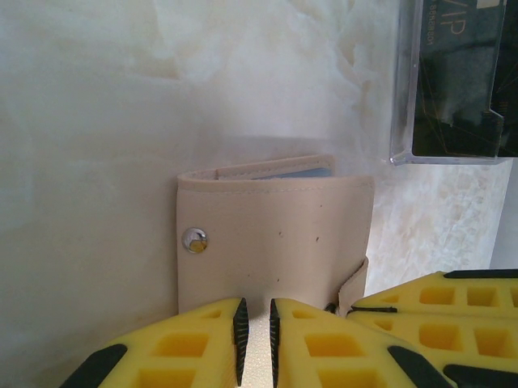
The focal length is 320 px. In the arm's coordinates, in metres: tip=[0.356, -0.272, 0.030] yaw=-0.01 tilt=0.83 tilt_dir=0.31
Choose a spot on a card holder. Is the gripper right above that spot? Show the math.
Card holder: at (275, 234)
Going straight down, the gripper lands at: (256, 312)
Offset right in the image ~ 0.006 m
Offset up in the image ~ 0.023 m
Image right, in the arm's axes = (cos(yaw), sin(yaw)) = (cos(-0.01), sin(-0.01)) = (1.000, -0.010)
Image up, in the arm's axes = (-sin(yaw), cos(yaw)) = (0.010, 1.000)
Move = offset right * image right + offset up * image up = 0.006 * (1.000, -0.010) + 0.023 * (0.010, 1.000) = (0.006, 0.023) m
Goal = tip + move = (0.356, -0.272) + (0.006, 0.023) = (0.362, -0.249) m
Length of the move = sqrt(0.006**2 + 0.023**2) = 0.024 m
Lined up (within 0.02 m)? 0.024 >= 0.02, so no
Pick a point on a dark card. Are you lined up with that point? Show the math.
Dark card: at (460, 90)
Going straight down, the gripper lands at: (256, 312)
Offset right in the image ~ 0.131 m
Offset up in the image ~ 0.072 m
Image right, in the arm's axes = (cos(yaw), sin(yaw)) = (cos(-0.01), sin(-0.01)) = (1.000, -0.010)
Image up, in the arm's axes = (-sin(yaw), cos(yaw)) = (0.010, 1.000)
Move = offset right * image right + offset up * image up = 0.131 * (1.000, -0.010) + 0.072 * (0.010, 1.000) = (0.132, 0.071) m
Goal = tip + move = (0.356, -0.272) + (0.132, 0.071) = (0.488, -0.201) m
Length of the move = sqrt(0.132**2 + 0.071**2) = 0.150 m
Lined up (within 0.02 m)? 0.150 >= 0.02, so no
